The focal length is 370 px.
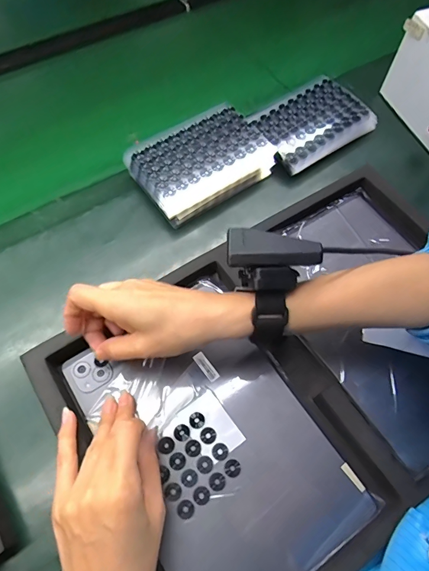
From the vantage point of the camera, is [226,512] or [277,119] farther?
[277,119]

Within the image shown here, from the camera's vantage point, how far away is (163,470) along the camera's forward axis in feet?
0.977

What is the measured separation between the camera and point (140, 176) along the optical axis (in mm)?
426

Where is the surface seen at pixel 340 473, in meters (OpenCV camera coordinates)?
(0.106, 0.159, 0.302)

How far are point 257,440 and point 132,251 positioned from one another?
0.241m

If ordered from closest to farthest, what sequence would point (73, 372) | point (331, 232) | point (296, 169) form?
1. point (73, 372)
2. point (331, 232)
3. point (296, 169)

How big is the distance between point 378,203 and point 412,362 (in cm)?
18.9

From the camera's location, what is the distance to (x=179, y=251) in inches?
16.62

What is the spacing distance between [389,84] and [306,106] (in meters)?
0.134

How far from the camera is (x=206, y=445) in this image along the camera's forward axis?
1.011ft

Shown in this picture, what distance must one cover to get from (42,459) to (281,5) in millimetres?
802

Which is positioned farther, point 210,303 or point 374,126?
point 374,126

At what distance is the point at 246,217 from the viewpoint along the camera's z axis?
1.479 ft

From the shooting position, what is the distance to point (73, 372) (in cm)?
33.5

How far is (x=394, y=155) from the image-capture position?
50.5cm

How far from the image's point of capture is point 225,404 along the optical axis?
1.070 feet

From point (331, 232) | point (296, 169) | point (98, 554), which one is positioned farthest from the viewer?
point (296, 169)

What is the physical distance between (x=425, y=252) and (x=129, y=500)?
28.3cm

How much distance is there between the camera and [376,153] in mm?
509

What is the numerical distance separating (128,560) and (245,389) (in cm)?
15.8

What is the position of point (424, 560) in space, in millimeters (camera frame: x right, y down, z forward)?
(130, 171, 220)

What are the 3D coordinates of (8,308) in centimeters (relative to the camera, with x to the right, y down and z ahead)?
(-21.7, 2.5, 38.2)

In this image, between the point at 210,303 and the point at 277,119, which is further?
the point at 277,119
